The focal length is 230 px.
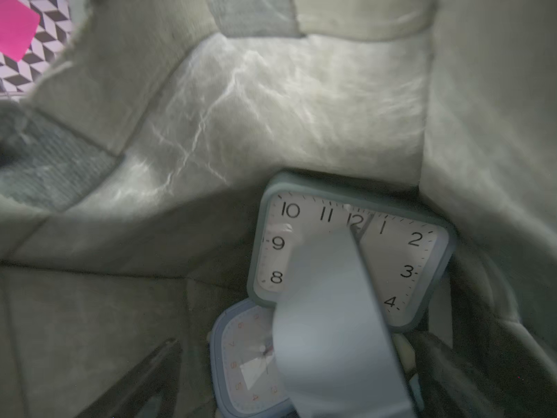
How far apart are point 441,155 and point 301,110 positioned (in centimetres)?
5.3

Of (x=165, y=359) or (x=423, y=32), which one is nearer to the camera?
(x=423, y=32)

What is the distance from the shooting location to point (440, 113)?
77mm

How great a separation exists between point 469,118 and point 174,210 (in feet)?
0.387

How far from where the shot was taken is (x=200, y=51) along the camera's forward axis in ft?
0.260

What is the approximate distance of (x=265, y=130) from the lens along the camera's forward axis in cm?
10.0

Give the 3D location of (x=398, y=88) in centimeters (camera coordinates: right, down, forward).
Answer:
(3.8, -3.6, 7.6)

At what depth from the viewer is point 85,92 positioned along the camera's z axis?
70 mm

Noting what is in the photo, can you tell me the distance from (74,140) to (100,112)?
0.012 m

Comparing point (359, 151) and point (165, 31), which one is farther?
point (359, 151)

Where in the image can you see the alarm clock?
[242, 352]

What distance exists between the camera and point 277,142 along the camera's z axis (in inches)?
4.08

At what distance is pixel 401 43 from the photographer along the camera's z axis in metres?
0.065

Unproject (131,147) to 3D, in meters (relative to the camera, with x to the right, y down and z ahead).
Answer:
(-0.059, -0.023, 0.092)

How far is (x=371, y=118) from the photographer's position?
0.086m

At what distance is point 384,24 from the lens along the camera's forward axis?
62mm

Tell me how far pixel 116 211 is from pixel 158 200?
18mm

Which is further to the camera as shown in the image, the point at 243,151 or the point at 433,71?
the point at 243,151
